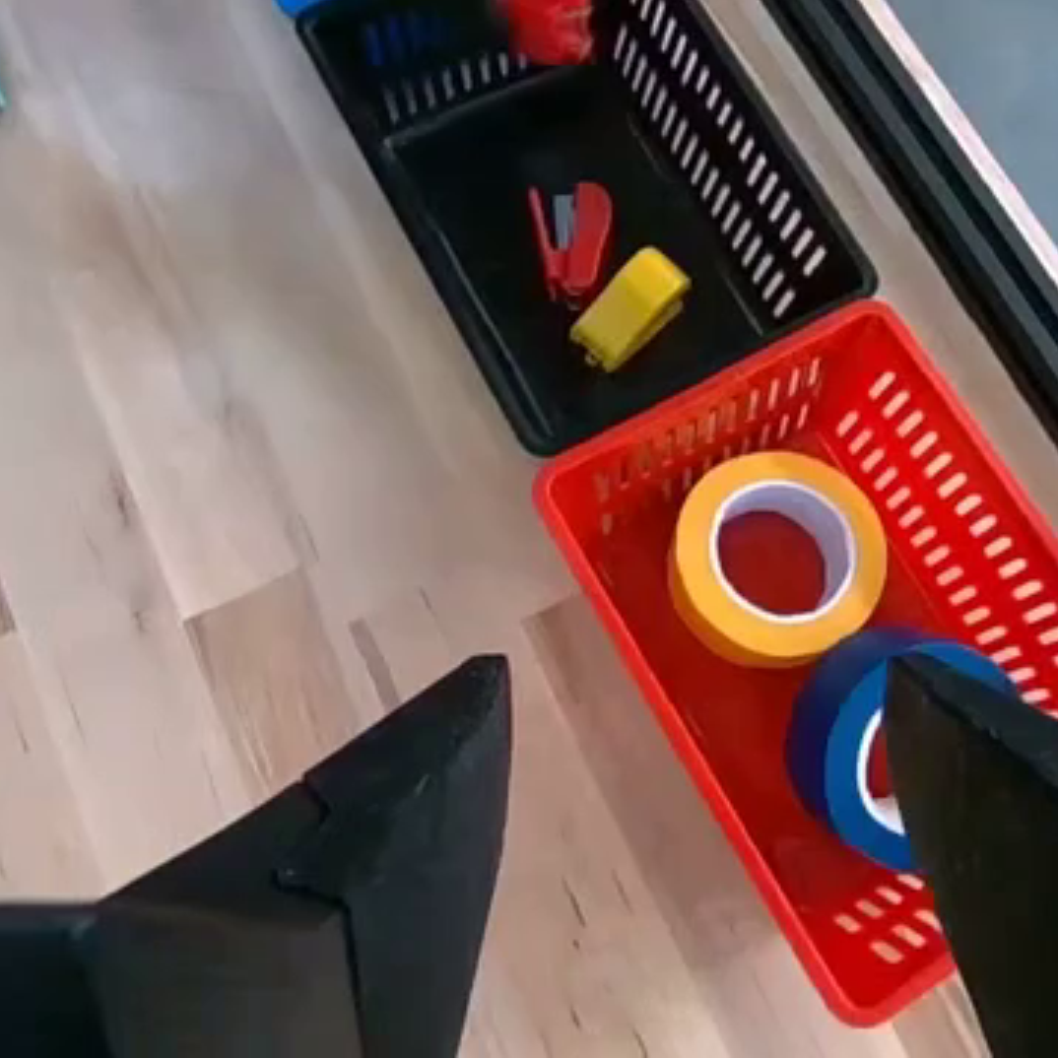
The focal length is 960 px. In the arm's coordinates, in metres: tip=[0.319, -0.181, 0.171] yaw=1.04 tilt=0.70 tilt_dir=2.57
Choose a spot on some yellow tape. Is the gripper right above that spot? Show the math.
Yellow tape: at (775, 562)
Going straight down, the gripper lands at: (632, 794)
Gap right in the image ≈ 0.044 m
Gap up in the image ≈ 0.069 m
Image right, in the arm's axes = (cos(yaw), sin(yaw)) = (cos(1.04), sin(1.04)) = (0.506, 0.862)
Image up, in the arm's axes = (-sin(yaw), cos(yaw)) = (-0.862, 0.506)
Move = gap right × image right + gap up × image up = 0.044 × (0.506, 0.862) + 0.069 × (-0.862, 0.506) = (-0.037, 0.073) m
New position = tip + move = (0.319, -0.181) + (-0.037, 0.073) = (0.282, -0.108) m
Distance to move = √((-0.037)² + 0.073²) = 0.082 m
Lined up (within 0.02 m)? 0.082 ≥ 0.02, so no
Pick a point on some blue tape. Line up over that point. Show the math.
Blue tape: at (846, 746)
Going straight down, the gripper lands at: (632, 794)
Gap right in the image ≈ 0.053 m
Gap up in the image ≈ 0.009 m
Image right, in the arm's axes = (cos(yaw), sin(yaw)) = (cos(1.04), sin(1.04)) = (0.506, 0.862)
Image up, in the arm's axes = (-sin(yaw), cos(yaw)) = (-0.862, 0.506)
Move = gap right × image right + gap up × image up = 0.053 × (0.506, 0.862) + 0.009 × (-0.862, 0.506) = (0.019, 0.050) m
New position = tip + move = (0.319, -0.181) + (0.019, 0.050) = (0.338, -0.131) m
Distance to move = √(0.019² + 0.050²) = 0.053 m
Lined up before the move (within 0.02 m)? 0.053 ≥ 0.02, so no
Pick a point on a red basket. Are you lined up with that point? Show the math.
Red basket: at (1003, 633)
Going straight down, the gripper lands at: (632, 794)
Gap right in the image ≈ 0.107 m
Gap up in the image ≈ 0.044 m
Image right, in the arm's axes = (cos(yaw), sin(yaw)) = (cos(1.04), sin(1.04)) = (0.506, 0.862)
Image up, in the arm's axes = (-sin(yaw), cos(yaw)) = (-0.862, 0.506)
Move = gap right × image right + gap up × image up = 0.107 × (0.506, 0.862) + 0.044 × (-0.862, 0.506) = (0.016, 0.114) m
New position = tip + move = (0.319, -0.181) + (0.016, 0.114) = (0.335, -0.067) m
Distance to move = √(0.016² + 0.114²) = 0.115 m
Lined up (within 0.02 m)? 0.115 ≥ 0.02, so no
